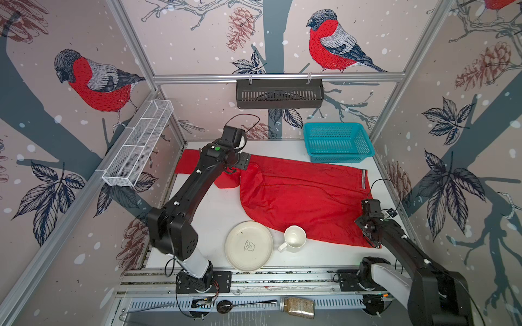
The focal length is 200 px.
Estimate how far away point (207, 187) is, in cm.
53.9
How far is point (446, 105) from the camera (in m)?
0.728
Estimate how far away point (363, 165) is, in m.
1.114
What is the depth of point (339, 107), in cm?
112.3
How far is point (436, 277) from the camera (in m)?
0.436
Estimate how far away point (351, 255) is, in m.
0.811
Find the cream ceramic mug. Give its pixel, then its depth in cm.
(295, 236), 81.7 cm
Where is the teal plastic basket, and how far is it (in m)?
(345, 142), 1.240 m
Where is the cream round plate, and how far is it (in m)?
(249, 246), 0.832 m
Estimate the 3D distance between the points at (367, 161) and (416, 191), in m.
0.274
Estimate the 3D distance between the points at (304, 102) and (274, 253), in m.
0.773
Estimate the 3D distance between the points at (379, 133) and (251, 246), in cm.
98.5
